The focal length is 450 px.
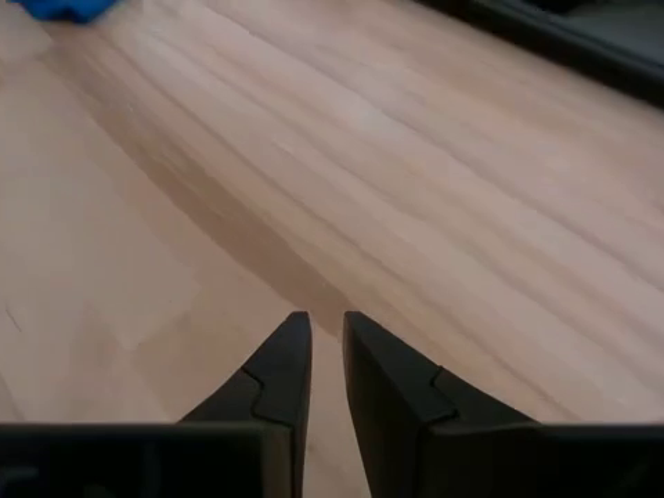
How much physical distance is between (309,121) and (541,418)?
8.15 inches

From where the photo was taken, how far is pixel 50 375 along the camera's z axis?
0.598ft

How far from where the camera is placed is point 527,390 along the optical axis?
7.69 inches

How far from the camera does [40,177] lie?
24.8cm

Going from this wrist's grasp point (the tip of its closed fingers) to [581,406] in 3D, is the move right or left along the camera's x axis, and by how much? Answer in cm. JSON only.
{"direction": "right", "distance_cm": 10.2}

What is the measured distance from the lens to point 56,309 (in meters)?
0.200

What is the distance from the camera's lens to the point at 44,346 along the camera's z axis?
189 mm

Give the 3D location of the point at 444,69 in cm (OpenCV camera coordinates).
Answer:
(8.0, -12.9, 33.0)

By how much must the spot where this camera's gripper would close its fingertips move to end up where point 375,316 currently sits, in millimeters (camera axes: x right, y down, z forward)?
(19, 12, 101)

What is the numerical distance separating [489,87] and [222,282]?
0.758 ft

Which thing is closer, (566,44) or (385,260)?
(385,260)

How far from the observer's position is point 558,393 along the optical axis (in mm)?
196

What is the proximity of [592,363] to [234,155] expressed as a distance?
21.1 cm

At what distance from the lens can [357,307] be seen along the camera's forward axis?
0.213 metres

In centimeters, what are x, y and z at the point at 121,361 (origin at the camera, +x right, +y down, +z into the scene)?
(-9.3, 5.0, 18.9)

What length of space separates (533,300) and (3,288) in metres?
0.256

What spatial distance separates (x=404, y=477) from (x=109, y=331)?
0.169 m

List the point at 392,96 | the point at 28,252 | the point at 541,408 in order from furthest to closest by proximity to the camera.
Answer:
the point at 392,96 → the point at 28,252 → the point at 541,408

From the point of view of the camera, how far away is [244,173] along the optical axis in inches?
10.18

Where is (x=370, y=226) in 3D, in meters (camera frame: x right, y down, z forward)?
(0.020, -0.012, 0.242)

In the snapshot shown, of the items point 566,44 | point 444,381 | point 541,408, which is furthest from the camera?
point 566,44

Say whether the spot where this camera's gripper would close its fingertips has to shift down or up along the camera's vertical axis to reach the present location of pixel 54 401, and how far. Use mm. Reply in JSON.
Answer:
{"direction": "down", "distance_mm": 45}

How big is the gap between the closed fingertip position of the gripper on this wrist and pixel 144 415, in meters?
0.114

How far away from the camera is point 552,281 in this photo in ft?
0.749

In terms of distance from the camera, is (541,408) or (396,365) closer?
(396,365)
